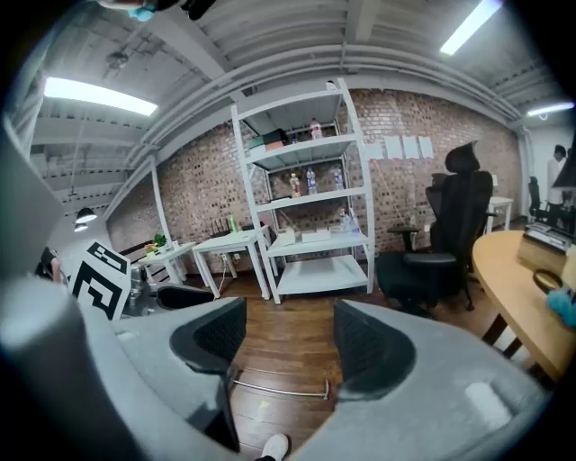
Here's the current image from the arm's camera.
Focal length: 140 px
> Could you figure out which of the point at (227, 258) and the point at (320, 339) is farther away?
The point at (227, 258) lies farther out.
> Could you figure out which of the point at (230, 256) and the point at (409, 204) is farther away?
The point at (230, 256) lies farther out.
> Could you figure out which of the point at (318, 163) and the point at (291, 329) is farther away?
The point at (318, 163) lies farther out.
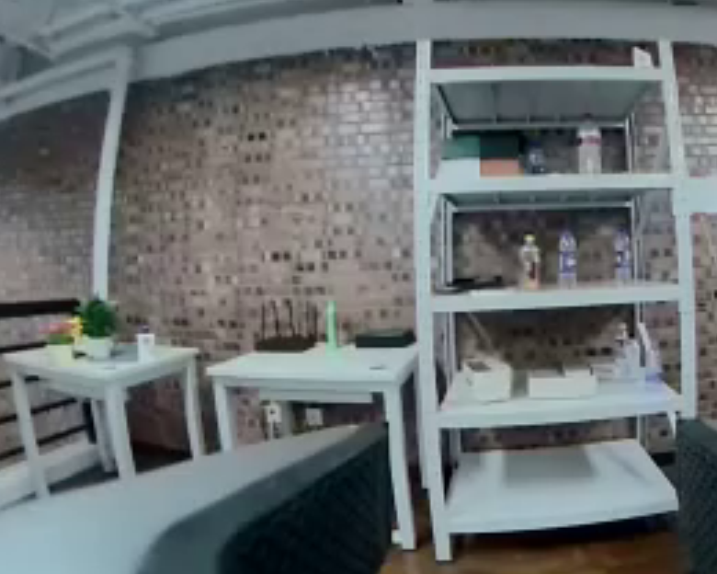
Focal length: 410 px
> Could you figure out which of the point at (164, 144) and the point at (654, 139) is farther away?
The point at (164, 144) lies farther out.
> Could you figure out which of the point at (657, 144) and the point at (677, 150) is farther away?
The point at (657, 144) lies farther out.
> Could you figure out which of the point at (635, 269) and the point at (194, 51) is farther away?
The point at (194, 51) lies farther out.
